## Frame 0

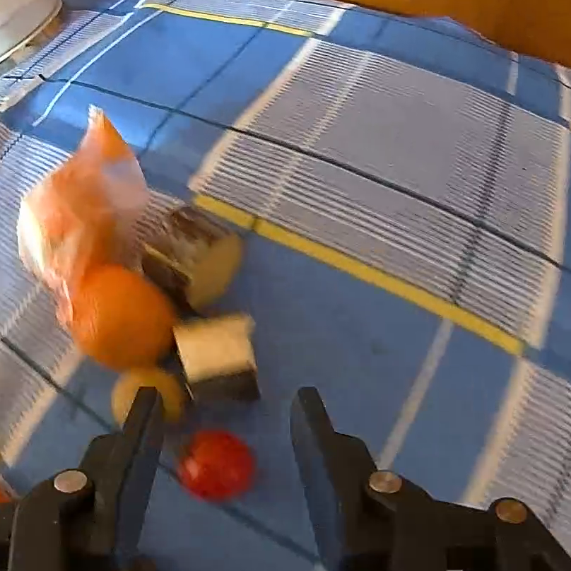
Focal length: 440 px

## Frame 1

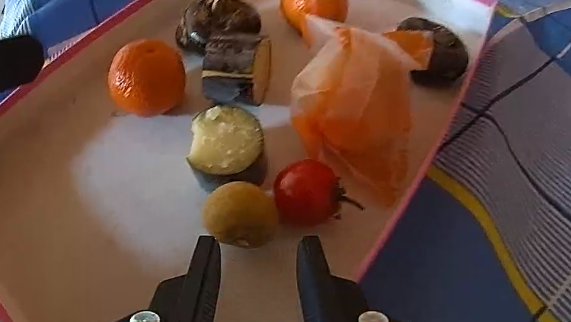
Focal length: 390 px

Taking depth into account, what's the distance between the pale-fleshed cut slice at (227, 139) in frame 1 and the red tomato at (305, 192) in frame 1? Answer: Around 3.8 centimetres
